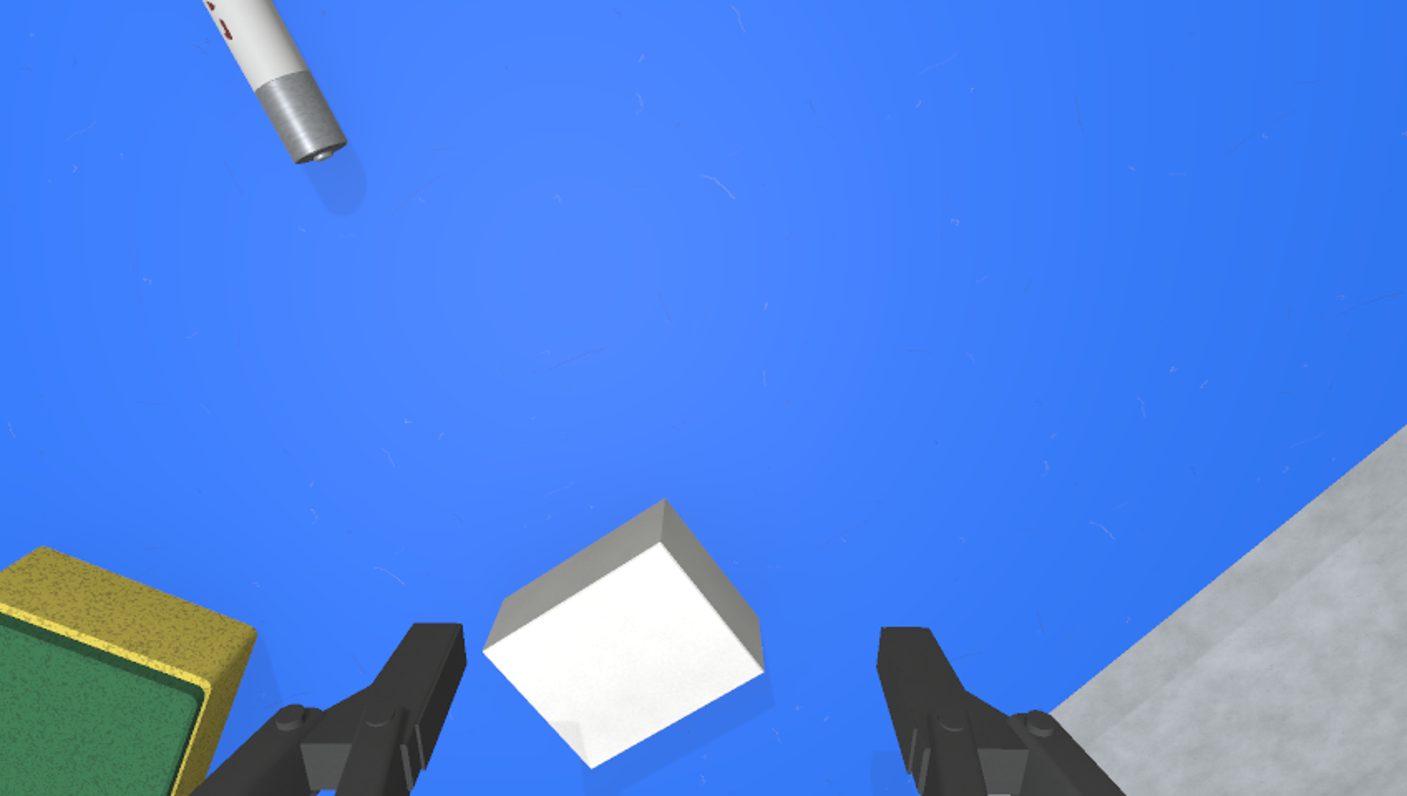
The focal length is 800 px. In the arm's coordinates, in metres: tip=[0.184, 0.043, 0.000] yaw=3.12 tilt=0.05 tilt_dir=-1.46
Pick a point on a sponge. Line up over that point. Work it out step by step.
Sponge: pixel (110, 682)
Where the gripper would land: (683, 473)
Offset right in the picture: about -0.160 m
Offset up in the picture: about -0.051 m
Picture right, in the arm's axes = (cos(yaw), sin(yaw)) = (cos(3.12), sin(3.12)) = (-1.000, 0.022)
Picture up, in the arm's axes = (-sin(yaw), cos(yaw)) = (-0.022, -1.000)
Move = offset right * picture right + offset up * picture up = -0.160 * (-1.000, 0.022) + (-0.051) * (-0.022, -1.000) = (0.161, 0.047) m
Target = tip + move = (0.184, 0.043) + (0.161, 0.047) = (0.345, 0.090) m
Distance to move = sqrt(0.161^2 + 0.047^2) = 0.168 m
Lined up already (within 0.02 m)? 0.168 >= 0.02, so no
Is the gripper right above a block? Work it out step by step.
Block: pixel (626, 635)
Where the gripper would land: (683, 473)
Offset right in the picture: about -0.015 m
Offset up in the picture: about -0.038 m
Picture right, in the arm's axes = (cos(yaw), sin(yaw)) = (cos(3.12), sin(3.12)) = (-1.000, 0.022)
Picture up, in the arm's axes = (-sin(yaw), cos(yaw)) = (-0.022, -1.000)
Move = offset right * picture right + offset up * picture up = -0.015 * (-1.000, 0.022) + (-0.038) * (-0.022, -1.000) = (0.016, 0.038) m
Target = tip + move = (0.184, 0.043) + (0.016, 0.038) = (0.200, 0.081) m
Distance to move = sqrt(0.016^2 + 0.038^2) = 0.041 m
Lined up (within 0.02 m)? 0.041 >= 0.02, so no
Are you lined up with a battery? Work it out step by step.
Battery: pixel (279, 77)
Where the gripper would land: (683, 473)
Offset right in the picture: about -0.098 m
Offset up in the picture: about 0.110 m
Picture right, in the arm's axes = (cos(yaw), sin(yaw)) = (cos(3.12), sin(3.12)) = (-1.000, 0.022)
Picture up, in the arm's axes = (-sin(yaw), cos(yaw)) = (-0.022, -1.000)
Move = offset right * picture right + offset up * picture up = -0.098 * (-1.000, 0.022) + 0.110 * (-0.022, -1.000) = (0.096, -0.112) m
Target = tip + move = (0.184, 0.043) + (0.096, -0.112) = (0.280, -0.069) m
Distance to move = sqrt(0.096^2 + (-0.112)^2) = 0.148 m
Lined up (within 0.02 m)? 0.148 >= 0.02, so no
